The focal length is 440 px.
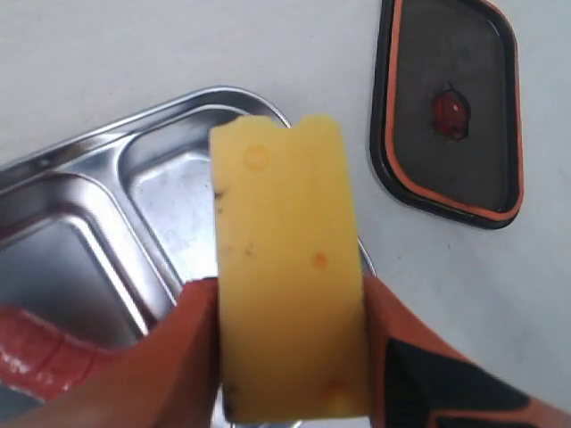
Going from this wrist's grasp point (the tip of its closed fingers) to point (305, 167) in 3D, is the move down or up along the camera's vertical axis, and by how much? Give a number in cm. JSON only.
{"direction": "up", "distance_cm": 3.9}

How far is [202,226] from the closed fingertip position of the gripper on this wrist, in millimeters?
147

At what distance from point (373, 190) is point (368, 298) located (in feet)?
0.74

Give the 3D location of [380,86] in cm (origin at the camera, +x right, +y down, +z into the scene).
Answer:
(7.6, -8.5, 34.6)

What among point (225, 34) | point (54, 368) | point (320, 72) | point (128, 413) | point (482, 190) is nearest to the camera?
point (128, 413)

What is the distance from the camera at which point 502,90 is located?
411mm

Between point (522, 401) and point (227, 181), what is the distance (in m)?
0.07

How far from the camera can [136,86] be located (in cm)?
26.3

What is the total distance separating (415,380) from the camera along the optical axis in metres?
0.07

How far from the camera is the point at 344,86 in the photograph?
0.34m

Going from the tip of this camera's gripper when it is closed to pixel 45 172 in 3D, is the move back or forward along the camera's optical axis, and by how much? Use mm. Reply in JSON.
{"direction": "forward", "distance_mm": 59}

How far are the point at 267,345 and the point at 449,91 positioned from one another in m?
0.34

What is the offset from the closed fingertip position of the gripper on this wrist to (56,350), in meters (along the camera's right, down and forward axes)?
(-0.098, 0.035, 0.069)

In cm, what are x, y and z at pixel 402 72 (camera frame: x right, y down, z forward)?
(9.7, -9.9, 36.1)

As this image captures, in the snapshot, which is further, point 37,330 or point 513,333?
point 513,333

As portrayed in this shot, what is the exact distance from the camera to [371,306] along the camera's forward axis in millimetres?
99

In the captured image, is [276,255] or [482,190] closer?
[276,255]

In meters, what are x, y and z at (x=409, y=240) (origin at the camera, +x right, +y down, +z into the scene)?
(0.094, 0.034, 0.326)

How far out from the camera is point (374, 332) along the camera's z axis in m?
0.10

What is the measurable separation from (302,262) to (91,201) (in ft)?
0.46

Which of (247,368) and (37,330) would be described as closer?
(247,368)

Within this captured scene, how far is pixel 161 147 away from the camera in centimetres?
23.7

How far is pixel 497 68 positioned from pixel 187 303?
1.357 ft

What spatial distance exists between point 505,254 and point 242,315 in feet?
1.08

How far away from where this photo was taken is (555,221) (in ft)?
1.34

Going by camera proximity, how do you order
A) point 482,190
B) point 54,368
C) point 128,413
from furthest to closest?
point 482,190 > point 54,368 > point 128,413

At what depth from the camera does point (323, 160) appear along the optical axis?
0.11 metres
